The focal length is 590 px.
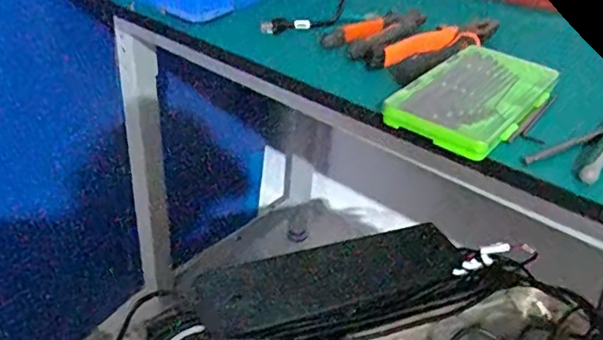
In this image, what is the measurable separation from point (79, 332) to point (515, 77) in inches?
36.92

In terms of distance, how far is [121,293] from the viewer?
1.14 metres

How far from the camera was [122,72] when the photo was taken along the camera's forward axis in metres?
0.83

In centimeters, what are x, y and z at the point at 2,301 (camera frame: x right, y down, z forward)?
(-51.6, 22.7, 101.7)

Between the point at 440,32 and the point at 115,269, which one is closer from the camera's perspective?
the point at 440,32

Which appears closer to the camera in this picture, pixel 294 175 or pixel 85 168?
pixel 85 168

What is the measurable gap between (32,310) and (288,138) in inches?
26.16

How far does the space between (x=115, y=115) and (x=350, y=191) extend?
0.73 metres

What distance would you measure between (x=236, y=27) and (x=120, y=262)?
575 millimetres

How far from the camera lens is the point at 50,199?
0.96m

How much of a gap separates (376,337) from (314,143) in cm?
95.8

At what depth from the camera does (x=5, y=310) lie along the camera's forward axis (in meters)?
1.03

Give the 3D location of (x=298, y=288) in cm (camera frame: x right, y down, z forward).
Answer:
(-0.3, 11.0, 54.9)

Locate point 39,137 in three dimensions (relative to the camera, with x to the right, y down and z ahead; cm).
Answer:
(-38.4, -4.8, 86.5)

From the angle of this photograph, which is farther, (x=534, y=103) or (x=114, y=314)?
(x=114, y=314)

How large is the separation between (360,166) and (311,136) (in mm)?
145

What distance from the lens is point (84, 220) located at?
3.343ft

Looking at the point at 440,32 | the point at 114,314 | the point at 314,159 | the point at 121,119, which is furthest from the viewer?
the point at 314,159

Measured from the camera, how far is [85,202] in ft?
3.27

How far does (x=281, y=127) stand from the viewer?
139.8 centimetres

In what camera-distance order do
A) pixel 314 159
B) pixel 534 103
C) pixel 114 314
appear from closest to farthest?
pixel 534 103, pixel 114 314, pixel 314 159

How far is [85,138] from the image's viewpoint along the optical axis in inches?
35.42

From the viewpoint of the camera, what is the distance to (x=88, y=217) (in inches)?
40.15
